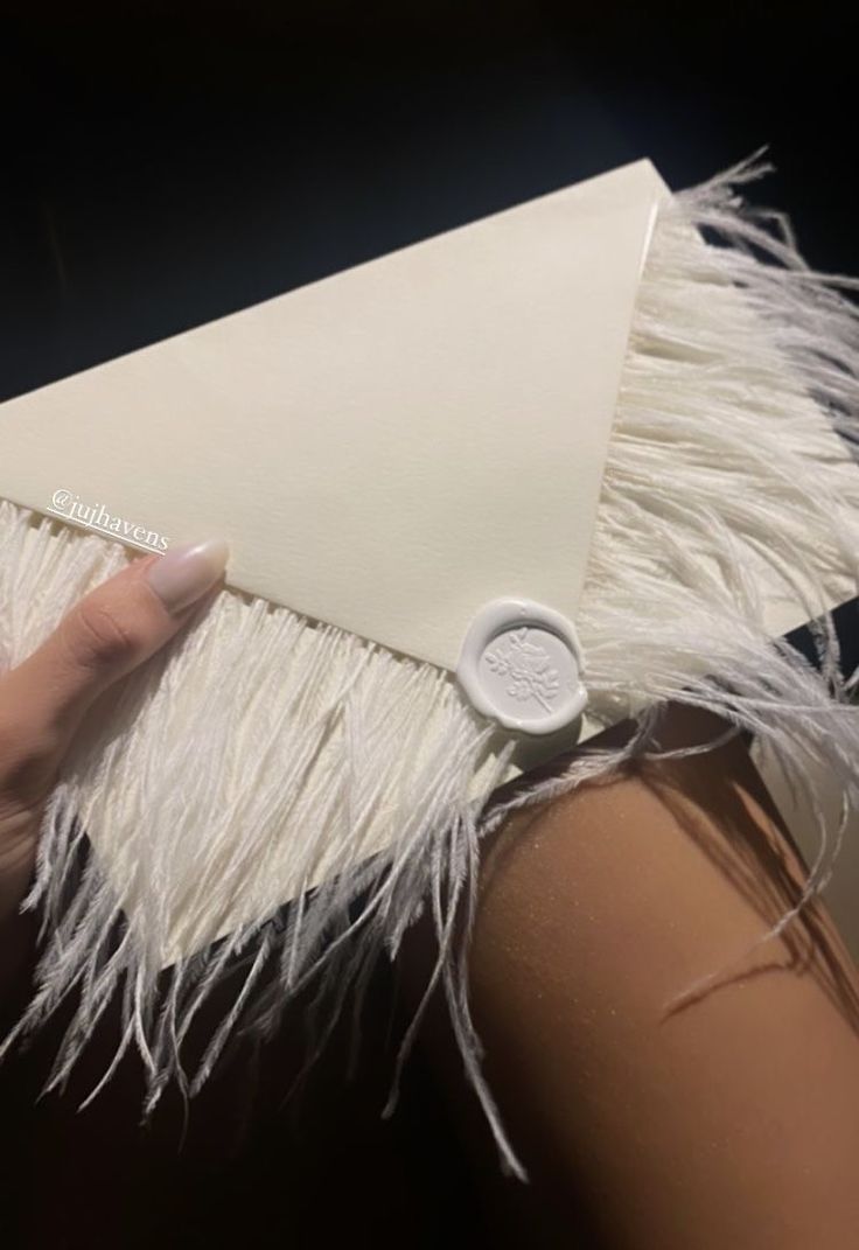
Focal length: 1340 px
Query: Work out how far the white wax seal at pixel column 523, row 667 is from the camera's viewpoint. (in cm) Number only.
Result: 27.7
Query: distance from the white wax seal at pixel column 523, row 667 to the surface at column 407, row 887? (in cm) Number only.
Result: 5.1
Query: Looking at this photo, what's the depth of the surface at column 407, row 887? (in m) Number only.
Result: 0.271
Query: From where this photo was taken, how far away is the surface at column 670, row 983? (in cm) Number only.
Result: 25.9
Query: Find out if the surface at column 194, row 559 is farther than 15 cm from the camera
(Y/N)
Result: Y
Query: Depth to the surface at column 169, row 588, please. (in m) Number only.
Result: 0.276
